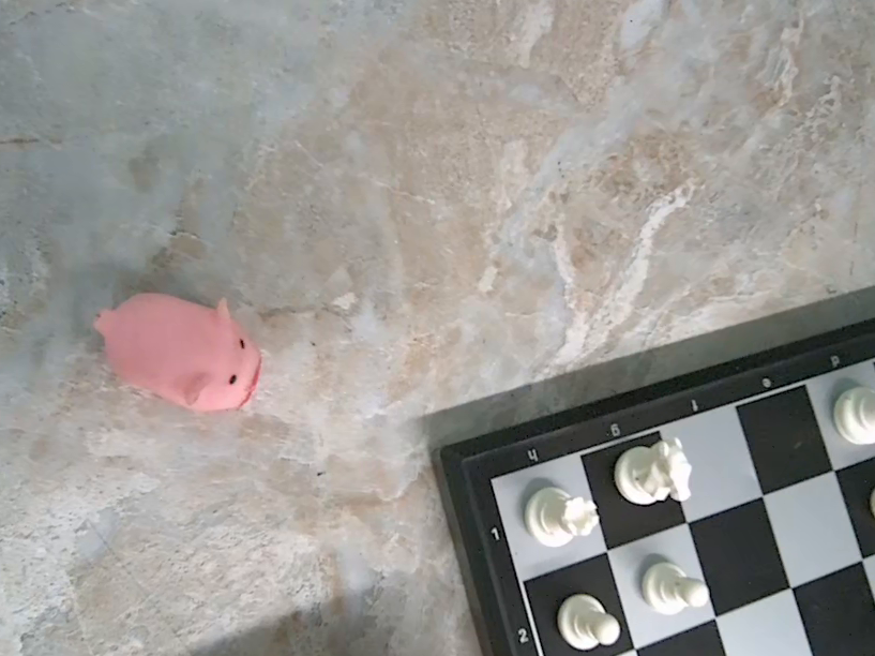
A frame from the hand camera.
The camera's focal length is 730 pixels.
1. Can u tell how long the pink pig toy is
around 4.6 centimetres
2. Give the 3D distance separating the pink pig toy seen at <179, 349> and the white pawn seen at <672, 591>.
Estimated: 17.4 centimetres.
